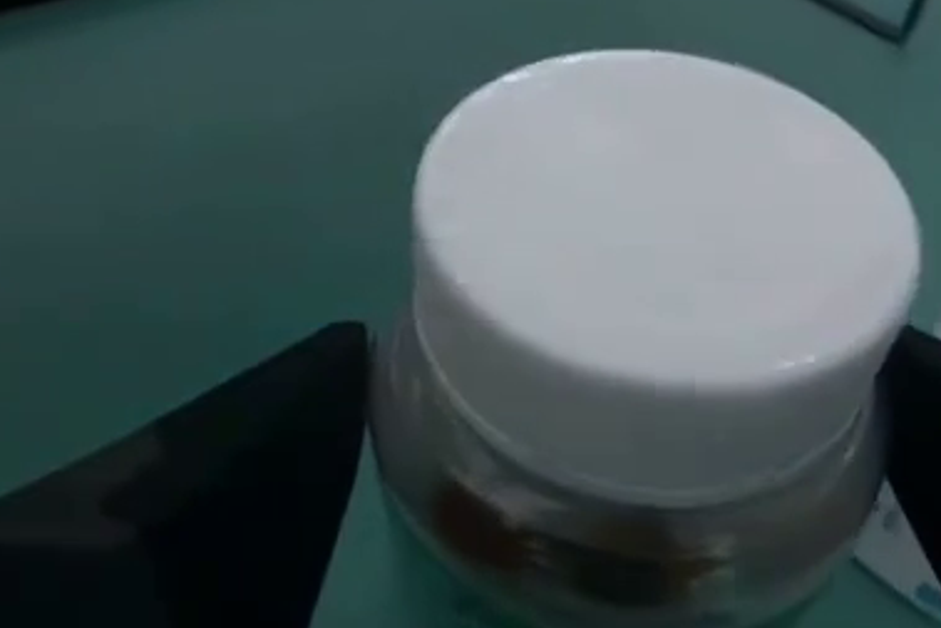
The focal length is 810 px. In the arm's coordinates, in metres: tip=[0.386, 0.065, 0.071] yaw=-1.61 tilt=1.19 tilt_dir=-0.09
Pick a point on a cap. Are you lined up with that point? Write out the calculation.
Cap: pixel (649, 239)
Going straight down, the gripper lands at: (617, 361)
Offset right in the image ≈ -0.004 m
Offset up in the image ≈ -0.012 m (measured parallel to the ground, though from here the point appears above the landing spot)
Image right, in the arm's axes = (cos(yaw), sin(yaw)) = (cos(-1.61), sin(-1.61)) = (-0.039, -0.999)
Image up, in the arm's axes = (-sin(yaw), cos(yaw)) = (0.999, -0.039)
Move = offset right × image right + offset up × image up = -0.004 × (-0.039, -0.999) + (-0.012) × (0.999, -0.039) = (-0.012, 0.004) m
Goal = tip + move = (0.386, 0.065) + (-0.012, 0.004) = (0.374, 0.069) m
Length of the move = √((-0.012)² + 0.004²) = 0.013 m
Lined up (within 0.02 m)? 0.013 < 0.02, so yes
